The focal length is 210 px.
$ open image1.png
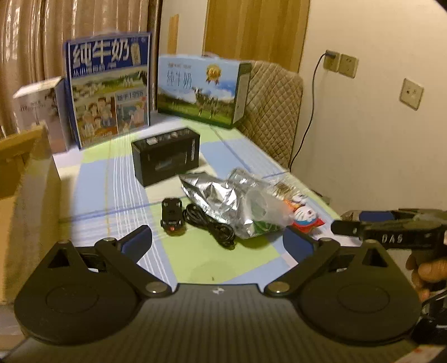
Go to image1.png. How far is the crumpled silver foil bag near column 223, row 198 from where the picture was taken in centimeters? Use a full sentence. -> The z-distance from the camera to the crumpled silver foil bag near column 223, row 198 is 32.9cm.
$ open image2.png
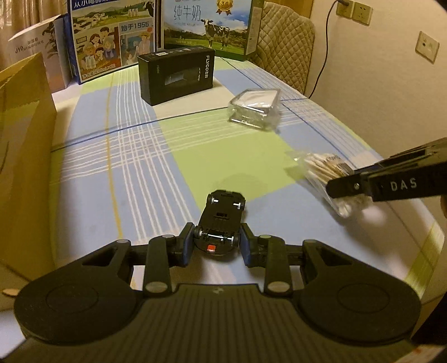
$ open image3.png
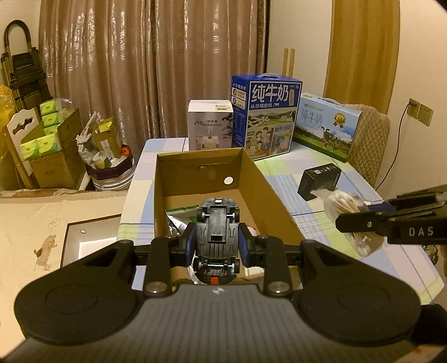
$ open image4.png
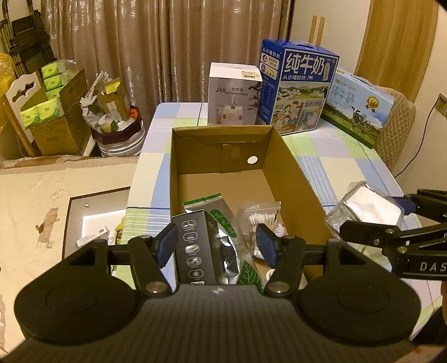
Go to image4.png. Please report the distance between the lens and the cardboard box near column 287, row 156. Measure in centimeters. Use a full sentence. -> The cardboard box near column 287, row 156 has a depth from the camera of 37.4cm.
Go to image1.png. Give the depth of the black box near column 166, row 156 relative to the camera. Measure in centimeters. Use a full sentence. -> The camera is separated from the black box near column 166, row 156 by 37.3cm.
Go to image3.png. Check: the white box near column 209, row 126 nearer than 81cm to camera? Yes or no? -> Yes
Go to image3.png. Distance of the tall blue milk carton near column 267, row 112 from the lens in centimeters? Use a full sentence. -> The estimated depth of the tall blue milk carton near column 267, row 112 from the camera is 62.1cm.
